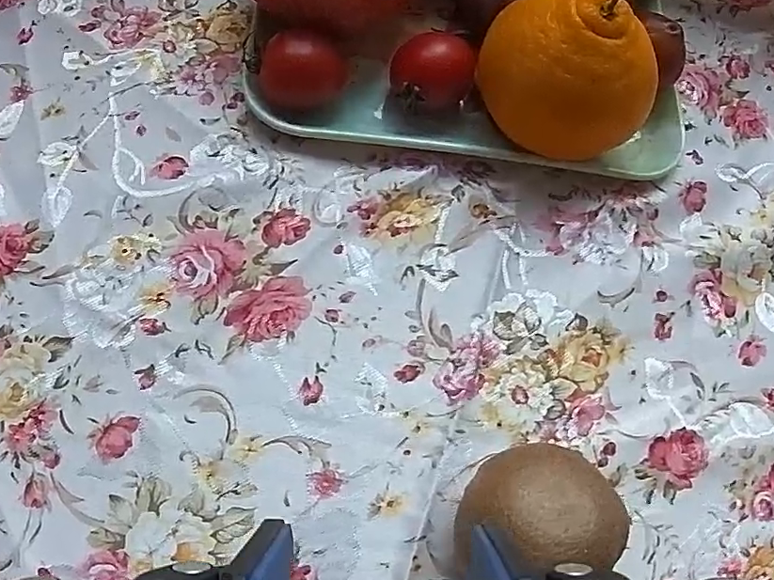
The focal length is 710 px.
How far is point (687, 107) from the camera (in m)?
0.29
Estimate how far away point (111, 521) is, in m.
0.22
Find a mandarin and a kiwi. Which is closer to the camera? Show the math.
Mandarin: at (566, 76), depth ≈ 21.9 cm
Kiwi: at (545, 496), depth ≈ 19.8 cm
Comparison: 19.8 < 21.9
Closer to the camera: kiwi
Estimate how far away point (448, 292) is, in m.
0.25
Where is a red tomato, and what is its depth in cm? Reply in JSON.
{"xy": [430, 68], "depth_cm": 24.4}
